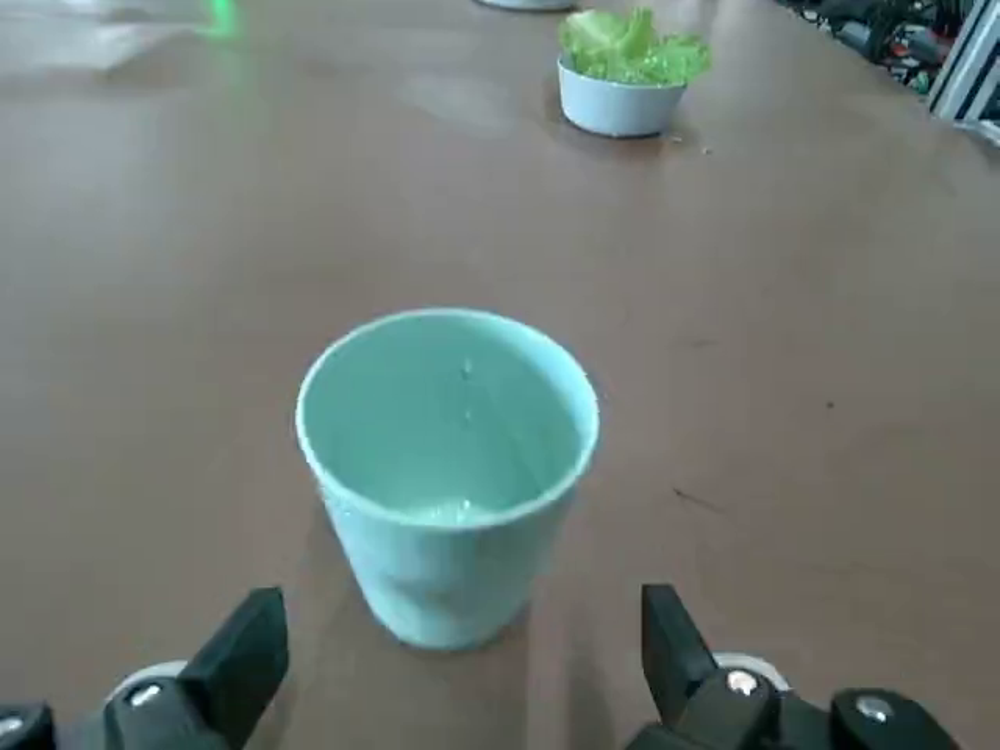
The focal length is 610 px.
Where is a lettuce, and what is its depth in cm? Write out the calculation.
Pixel: (616, 47)
Opposite edges: (563, 46), (707, 46)
Size in pixels = 707 - 563 = 144 px
Physical size ≈ 13.1 cm
Distance from the camera = focal length × physical size / size in pixels = 610 × 13.1 / 144 = 55.5 cm
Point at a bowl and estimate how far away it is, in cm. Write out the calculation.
Pixel: (605, 108)
Opposite edges: (560, 89), (671, 117)
Size in pixels = √((671 - 560)² + (117 - 89)²) = 114 px
Physical size ≈ 10.0 cm
Distance from the camera = focal length × physical size / size in pixels = 610 × 10.0 / 114 = 53.5 cm
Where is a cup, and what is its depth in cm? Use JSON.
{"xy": [446, 422], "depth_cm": 20.0}
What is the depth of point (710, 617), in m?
0.201
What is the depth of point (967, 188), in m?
0.500
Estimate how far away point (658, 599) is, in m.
0.129
